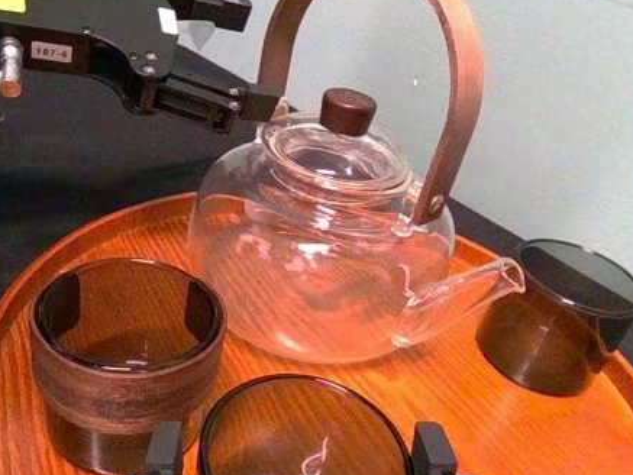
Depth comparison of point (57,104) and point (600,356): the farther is point (57,104).
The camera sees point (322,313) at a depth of 267mm.
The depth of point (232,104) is 279mm.
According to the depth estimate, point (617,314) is 280mm from the camera.
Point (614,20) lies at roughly 418mm from the camera.
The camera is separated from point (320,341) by 273mm.
